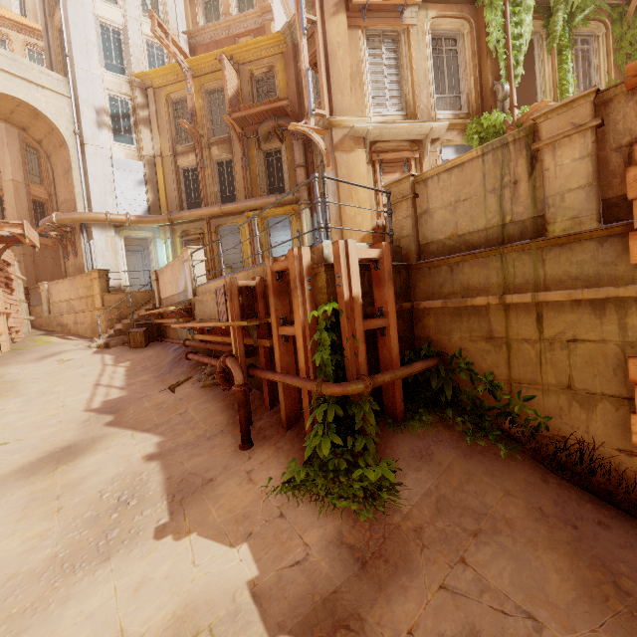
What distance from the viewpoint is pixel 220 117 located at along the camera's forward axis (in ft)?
59.5

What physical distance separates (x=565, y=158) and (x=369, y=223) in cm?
652

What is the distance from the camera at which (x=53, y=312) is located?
17641 millimetres

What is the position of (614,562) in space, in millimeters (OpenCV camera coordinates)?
(2715, 2240, 2920)

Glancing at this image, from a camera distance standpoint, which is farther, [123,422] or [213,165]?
[213,165]

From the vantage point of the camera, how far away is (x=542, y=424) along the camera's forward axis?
4168mm

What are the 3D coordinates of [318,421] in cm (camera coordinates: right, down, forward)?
(-1, 141, 437)

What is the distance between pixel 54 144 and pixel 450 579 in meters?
23.6

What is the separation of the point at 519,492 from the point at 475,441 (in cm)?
82

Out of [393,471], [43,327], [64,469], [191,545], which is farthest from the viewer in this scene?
[43,327]

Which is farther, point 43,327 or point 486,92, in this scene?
point 43,327

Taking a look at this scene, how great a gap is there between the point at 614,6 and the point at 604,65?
1897mm

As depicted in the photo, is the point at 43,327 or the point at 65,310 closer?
the point at 65,310

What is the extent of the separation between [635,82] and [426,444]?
4401 millimetres

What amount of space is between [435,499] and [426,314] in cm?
279

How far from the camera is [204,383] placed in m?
7.26

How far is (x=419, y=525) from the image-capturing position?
11.2 feet

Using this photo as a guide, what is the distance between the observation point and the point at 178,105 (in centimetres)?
1862

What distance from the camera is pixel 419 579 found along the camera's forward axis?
9.56ft

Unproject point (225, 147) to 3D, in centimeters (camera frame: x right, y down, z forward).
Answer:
(-523, -960, 1791)

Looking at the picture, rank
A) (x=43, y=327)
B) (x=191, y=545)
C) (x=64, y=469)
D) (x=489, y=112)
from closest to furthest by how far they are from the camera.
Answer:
(x=191, y=545)
(x=64, y=469)
(x=489, y=112)
(x=43, y=327)

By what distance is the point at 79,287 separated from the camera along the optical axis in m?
16.3

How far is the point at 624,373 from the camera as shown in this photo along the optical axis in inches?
138
